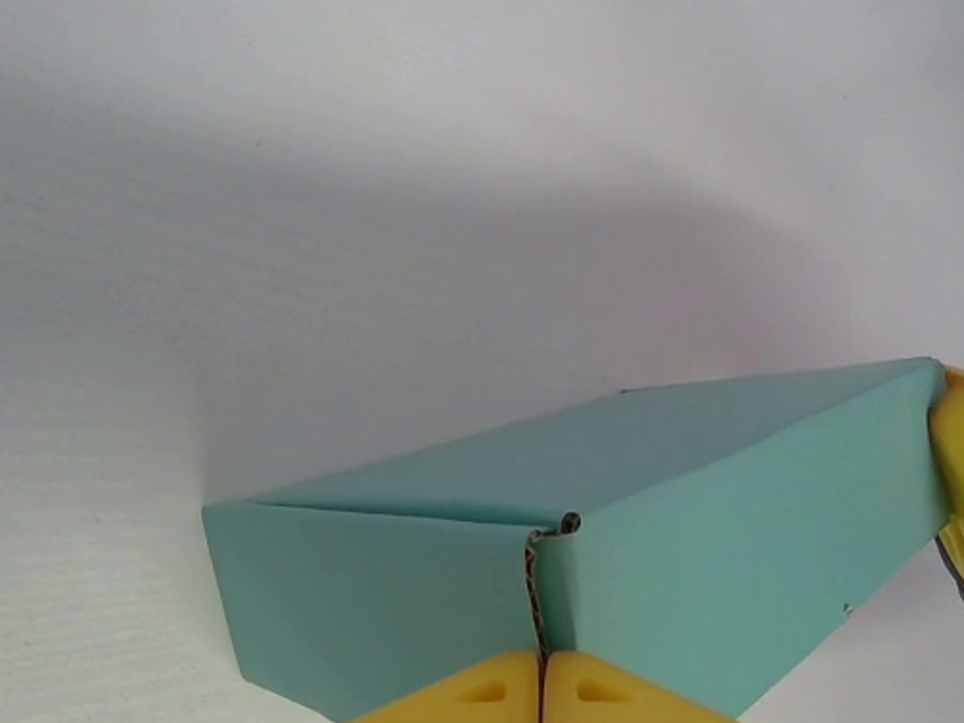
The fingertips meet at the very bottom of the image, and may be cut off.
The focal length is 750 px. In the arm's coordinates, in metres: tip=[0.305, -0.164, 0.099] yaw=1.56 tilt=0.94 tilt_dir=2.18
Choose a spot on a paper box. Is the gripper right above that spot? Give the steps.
Paper box: at (687, 534)
Spot straight below the gripper: (389, 642)
Error right in the image ~ 0.023 m
Error up in the image ~ 0.018 m
Image right, in the arm's axes = (cos(yaw), sin(yaw)) = (cos(1.56), sin(1.56)) = (0.011, 1.000)
Image up, in the arm's axes = (-sin(yaw), cos(yaw)) = (-1.000, 0.011)
Move = error right * image right + error up * image up = 0.023 * (0.011, 1.000) + 0.018 * (-1.000, 0.011) = (-0.018, 0.023) m
New position = tip + move = (0.305, -0.164) + (-0.018, 0.023) = (0.287, -0.141) m
Length of the move = sqrt((-0.018)**2 + 0.023**2) = 0.029 m
Lined up (within 0.02 m)? 0.029 >= 0.02, so no
